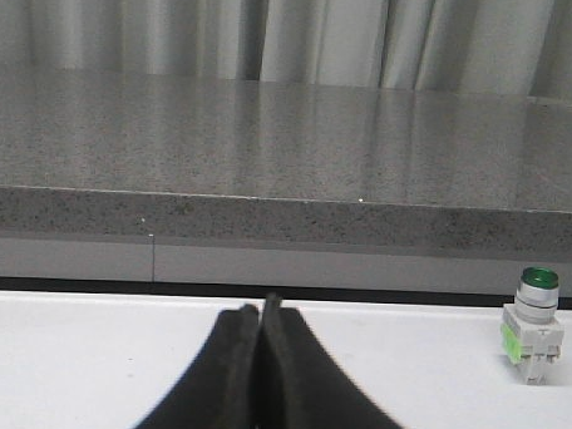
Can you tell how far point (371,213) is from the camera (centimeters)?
52.5 centimeters
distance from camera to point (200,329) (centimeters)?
50.1 centimeters
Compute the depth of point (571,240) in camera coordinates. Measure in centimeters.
53.8 centimeters
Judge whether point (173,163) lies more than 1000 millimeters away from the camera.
No
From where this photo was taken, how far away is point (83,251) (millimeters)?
531 millimeters
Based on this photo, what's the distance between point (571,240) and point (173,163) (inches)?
14.3 inches
